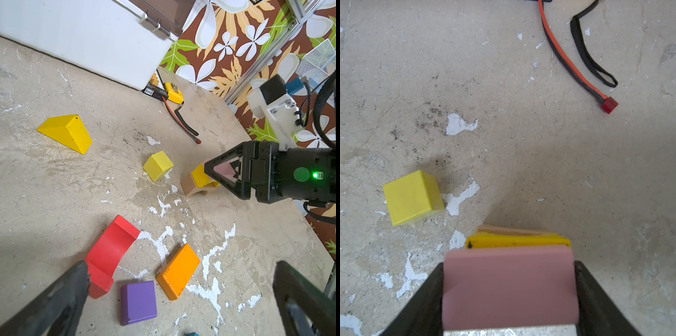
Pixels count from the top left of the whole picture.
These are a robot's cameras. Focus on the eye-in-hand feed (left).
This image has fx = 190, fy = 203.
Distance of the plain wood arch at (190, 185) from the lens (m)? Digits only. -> 0.315
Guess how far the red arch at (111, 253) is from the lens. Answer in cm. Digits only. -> 19.5
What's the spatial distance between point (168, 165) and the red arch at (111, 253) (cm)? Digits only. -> 14.4
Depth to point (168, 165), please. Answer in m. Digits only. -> 0.296
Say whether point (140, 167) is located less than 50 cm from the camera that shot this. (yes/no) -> Yes
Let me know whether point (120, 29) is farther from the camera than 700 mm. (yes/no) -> No
